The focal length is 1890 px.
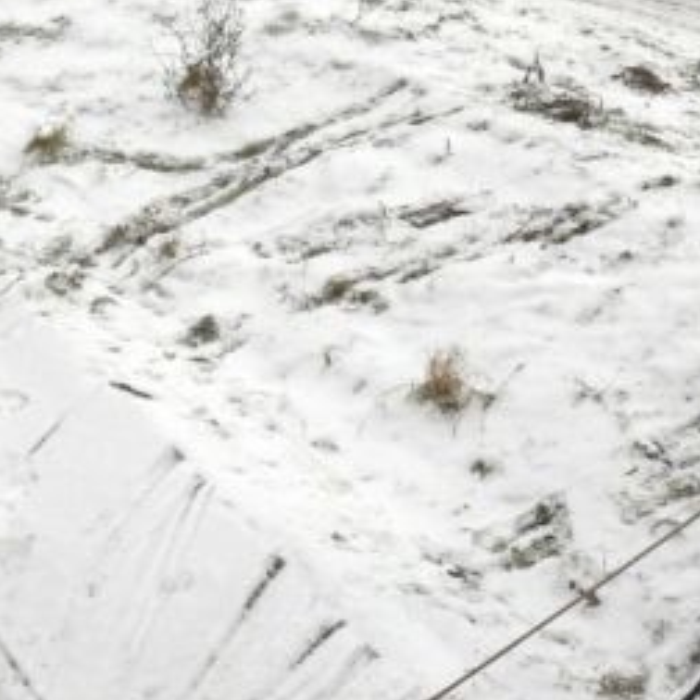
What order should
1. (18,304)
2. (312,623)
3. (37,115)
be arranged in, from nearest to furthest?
(312,623)
(18,304)
(37,115)

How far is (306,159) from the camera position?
8.43m

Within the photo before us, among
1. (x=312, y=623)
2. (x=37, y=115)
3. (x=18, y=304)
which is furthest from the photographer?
(x=37, y=115)

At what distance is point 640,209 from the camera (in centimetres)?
762

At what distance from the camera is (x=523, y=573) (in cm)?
619

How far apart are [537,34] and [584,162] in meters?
1.85

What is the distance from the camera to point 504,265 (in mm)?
7465

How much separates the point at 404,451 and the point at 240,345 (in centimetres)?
94

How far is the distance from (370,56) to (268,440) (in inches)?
113

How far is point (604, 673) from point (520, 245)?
2.33 m

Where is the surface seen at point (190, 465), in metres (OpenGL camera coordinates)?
(-0.54, -0.39, -6.46)

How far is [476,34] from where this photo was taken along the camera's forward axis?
948cm

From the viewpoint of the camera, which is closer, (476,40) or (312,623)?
(312,623)

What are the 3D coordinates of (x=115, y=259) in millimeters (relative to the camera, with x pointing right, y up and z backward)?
(-966, 368, -7972)

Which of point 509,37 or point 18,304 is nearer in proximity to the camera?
point 18,304

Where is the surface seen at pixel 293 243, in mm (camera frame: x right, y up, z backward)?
(-231, 438, -7901)

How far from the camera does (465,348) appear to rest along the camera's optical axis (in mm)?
7084

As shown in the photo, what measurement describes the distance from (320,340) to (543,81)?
7.09 feet

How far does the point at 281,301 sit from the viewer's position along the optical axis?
24.8 ft

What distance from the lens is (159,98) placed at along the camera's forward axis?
29.6 ft

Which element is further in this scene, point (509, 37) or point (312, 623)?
point (509, 37)

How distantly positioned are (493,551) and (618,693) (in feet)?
2.68

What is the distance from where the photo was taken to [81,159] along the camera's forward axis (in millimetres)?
8664
